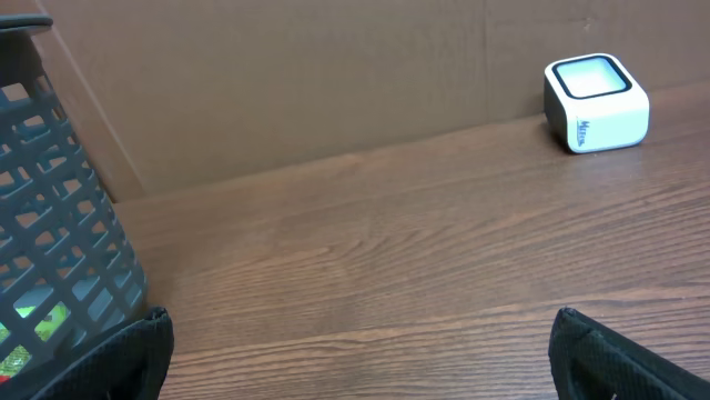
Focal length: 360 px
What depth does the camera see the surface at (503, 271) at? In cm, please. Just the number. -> 31.9
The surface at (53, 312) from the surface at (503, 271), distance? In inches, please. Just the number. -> 13.8
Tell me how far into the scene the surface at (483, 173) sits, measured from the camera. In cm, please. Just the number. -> 46.9
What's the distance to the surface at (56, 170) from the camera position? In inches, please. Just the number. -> 10.8
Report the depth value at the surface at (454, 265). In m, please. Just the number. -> 0.341
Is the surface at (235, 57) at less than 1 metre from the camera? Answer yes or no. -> Yes
